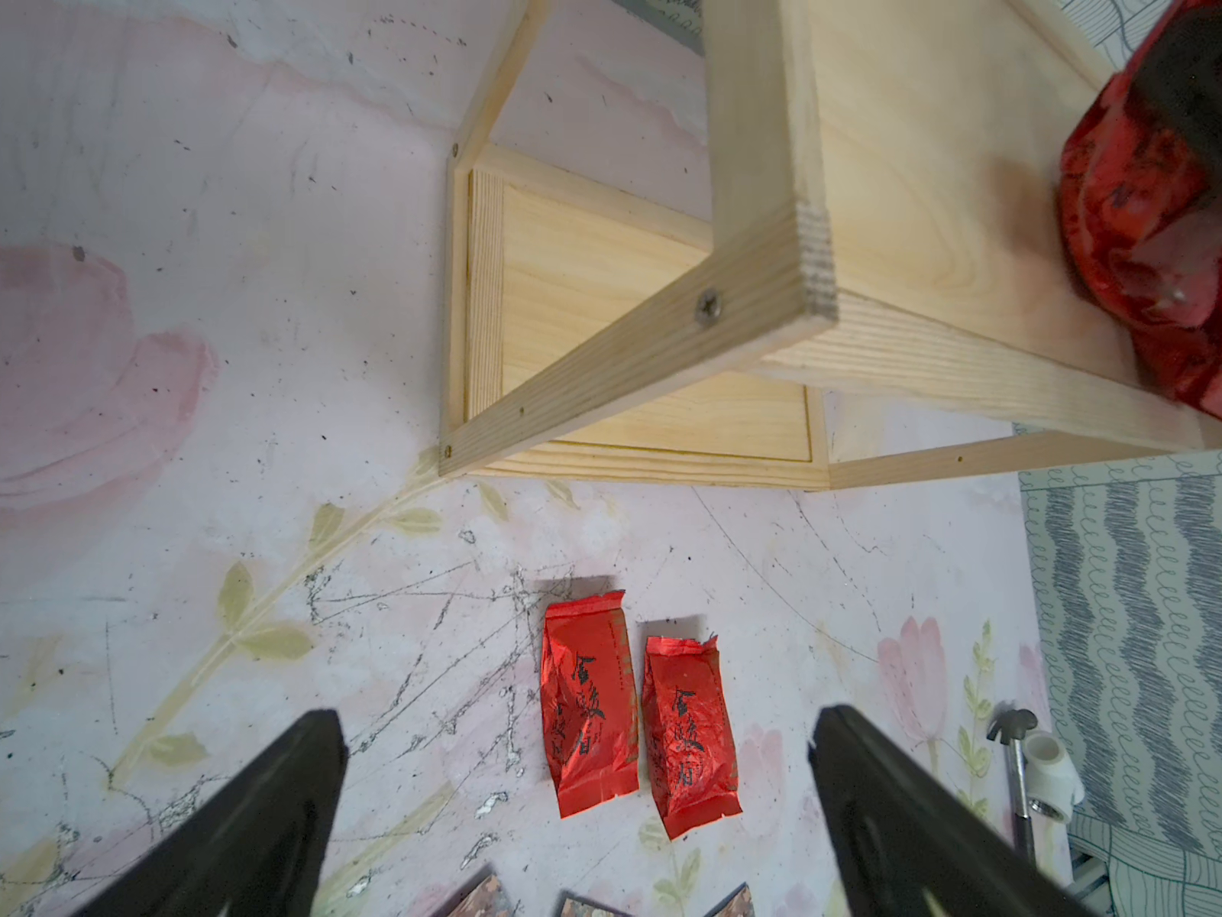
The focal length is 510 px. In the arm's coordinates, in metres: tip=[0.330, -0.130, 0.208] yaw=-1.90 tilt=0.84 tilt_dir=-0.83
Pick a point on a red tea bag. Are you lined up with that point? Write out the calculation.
Red tea bag: pixel (590, 711)
Spot straight below the gripper: (396, 641)
Gap right in the picture: about 0.099 m
Gap up in the picture: about -0.036 m
Picture right, in the arm's axes = (cos(yaw), sin(yaw)) = (cos(-1.90), sin(-1.90)) = (-0.323, -0.946)
Picture up, in the arm's axes = (-sin(yaw), cos(yaw)) = (0.946, -0.323)
Move = gap right * picture right + gap up * picture up = 0.099 * (-0.323, -0.946) + (-0.036) * (0.946, -0.323) = (-0.066, -0.082) m
New position = tip + move = (0.330, -0.130) + (-0.066, -0.082) = (0.264, -0.212) m
Distance to move = sqrt((-0.066)^2 + (-0.082)^2) = 0.105 m
Lined up (within 0.02 m)? 0.105 >= 0.02, so no
